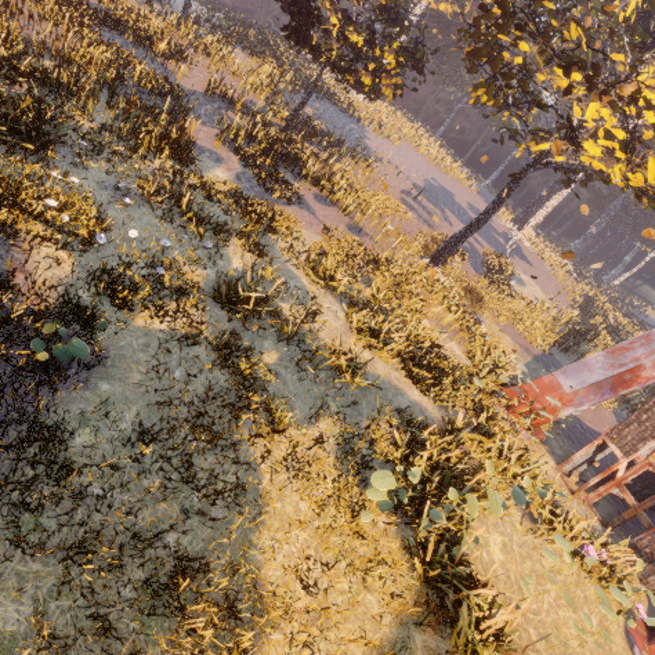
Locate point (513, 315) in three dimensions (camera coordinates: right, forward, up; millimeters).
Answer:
(10149, 25682, 797)

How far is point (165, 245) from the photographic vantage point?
1100cm

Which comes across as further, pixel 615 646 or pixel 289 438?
pixel 615 646

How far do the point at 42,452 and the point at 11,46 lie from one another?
15870 mm

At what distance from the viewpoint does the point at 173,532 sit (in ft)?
23.7

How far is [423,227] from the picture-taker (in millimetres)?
28581

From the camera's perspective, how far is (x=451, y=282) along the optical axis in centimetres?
2420

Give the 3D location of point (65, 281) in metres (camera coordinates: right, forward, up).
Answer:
(-5.56, 8.81, 1.00)

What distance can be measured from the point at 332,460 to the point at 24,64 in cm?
1594

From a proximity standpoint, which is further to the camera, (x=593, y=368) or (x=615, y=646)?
(x=593, y=368)

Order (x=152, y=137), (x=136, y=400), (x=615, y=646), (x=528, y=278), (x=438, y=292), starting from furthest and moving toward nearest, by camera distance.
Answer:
(x=528, y=278) > (x=438, y=292) > (x=152, y=137) > (x=615, y=646) > (x=136, y=400)

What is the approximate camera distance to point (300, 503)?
340 inches

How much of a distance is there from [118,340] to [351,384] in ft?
20.2

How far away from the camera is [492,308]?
24800 mm

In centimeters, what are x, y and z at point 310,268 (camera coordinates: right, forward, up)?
(-64, 1509, 208)

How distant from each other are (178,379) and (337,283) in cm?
810

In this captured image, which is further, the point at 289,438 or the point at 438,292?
the point at 438,292

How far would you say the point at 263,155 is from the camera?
20898 millimetres

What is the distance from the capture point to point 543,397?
17.5 metres

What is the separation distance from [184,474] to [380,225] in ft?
60.2

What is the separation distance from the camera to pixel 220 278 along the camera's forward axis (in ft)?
39.5

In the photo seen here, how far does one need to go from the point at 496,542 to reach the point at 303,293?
8.32m

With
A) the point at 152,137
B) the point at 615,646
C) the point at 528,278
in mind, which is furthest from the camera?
the point at 528,278
